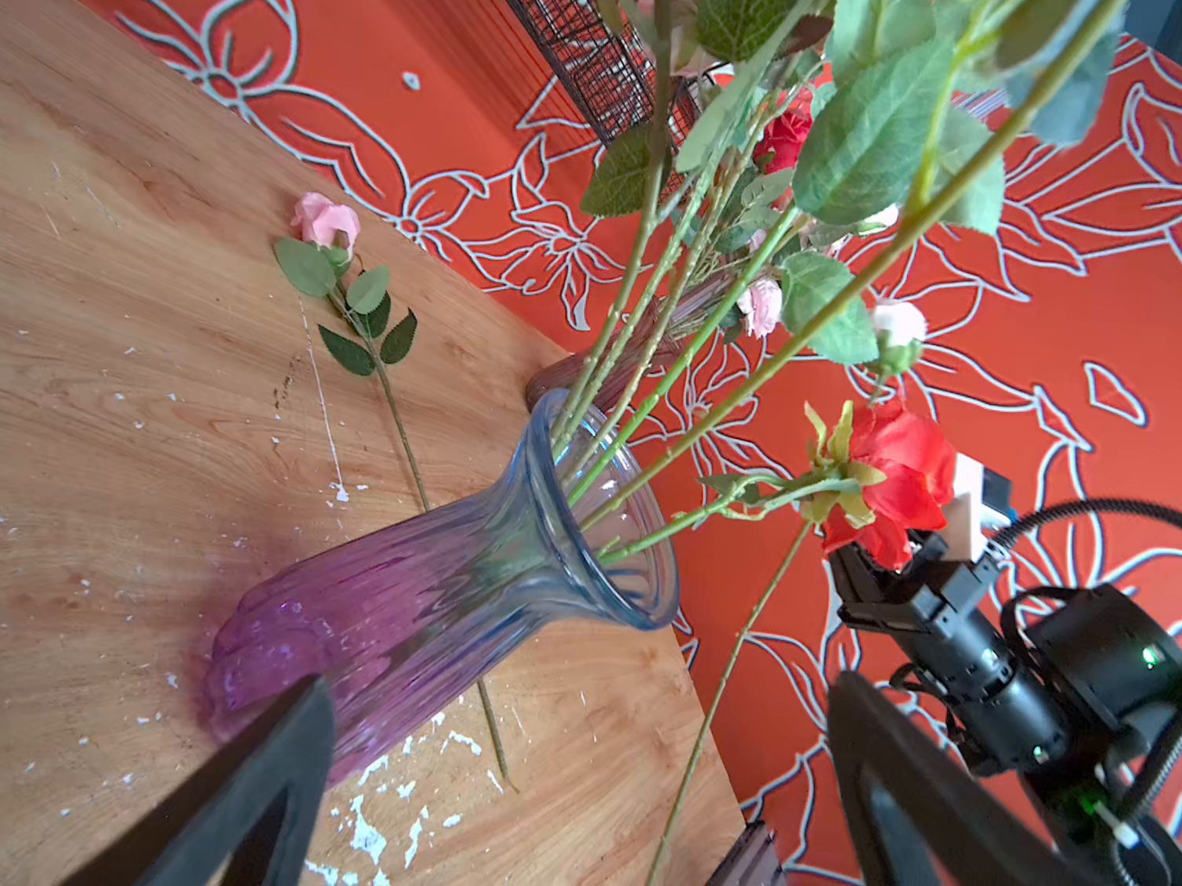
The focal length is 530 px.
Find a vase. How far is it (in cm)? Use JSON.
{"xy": [400, 613], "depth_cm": 22.6}
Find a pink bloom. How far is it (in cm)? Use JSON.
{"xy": [327, 218], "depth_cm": 46.7}
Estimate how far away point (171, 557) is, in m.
0.276
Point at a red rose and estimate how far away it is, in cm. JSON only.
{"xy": [901, 443], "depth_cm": 27.8}
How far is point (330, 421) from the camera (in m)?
0.414
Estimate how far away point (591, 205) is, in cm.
19.3
